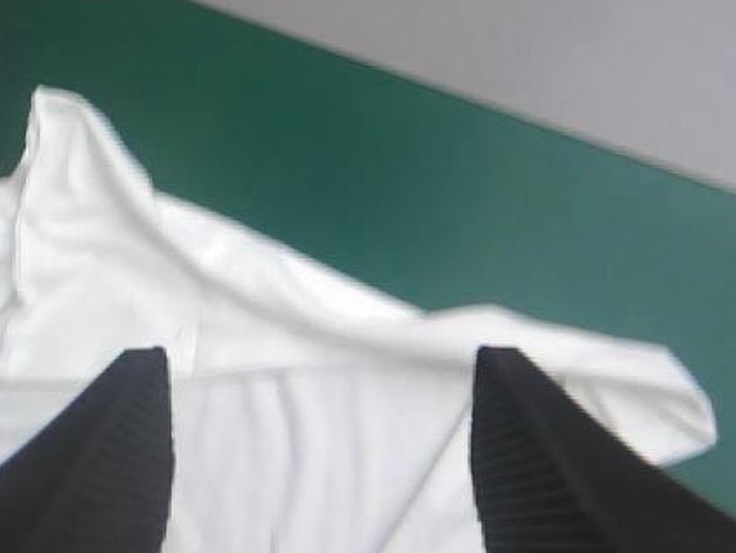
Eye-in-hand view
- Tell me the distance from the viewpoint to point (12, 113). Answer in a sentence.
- I'd estimate 672 millimetres.
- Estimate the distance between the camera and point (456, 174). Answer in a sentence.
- That's 643 millimetres.
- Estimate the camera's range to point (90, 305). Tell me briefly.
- About 574 millimetres.
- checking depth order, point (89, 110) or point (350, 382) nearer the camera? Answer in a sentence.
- Point (350, 382) is nearer the lens.
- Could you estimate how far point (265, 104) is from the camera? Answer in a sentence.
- It's about 681 millimetres away.
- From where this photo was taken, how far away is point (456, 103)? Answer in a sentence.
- It's 683 millimetres away.
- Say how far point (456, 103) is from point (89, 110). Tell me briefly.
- Just about 292 millimetres.
